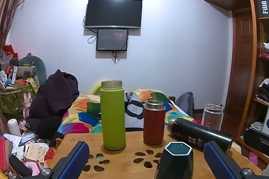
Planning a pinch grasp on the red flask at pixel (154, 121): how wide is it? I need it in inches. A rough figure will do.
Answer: 2
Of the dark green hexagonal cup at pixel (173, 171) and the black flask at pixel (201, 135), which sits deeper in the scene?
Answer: black flask
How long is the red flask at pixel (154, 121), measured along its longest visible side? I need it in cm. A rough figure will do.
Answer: 14
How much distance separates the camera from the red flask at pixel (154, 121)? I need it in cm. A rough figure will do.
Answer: 37
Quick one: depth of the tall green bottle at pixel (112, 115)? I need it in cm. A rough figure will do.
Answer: 33
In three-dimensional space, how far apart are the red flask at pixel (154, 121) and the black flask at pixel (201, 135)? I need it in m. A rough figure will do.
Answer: 0.14
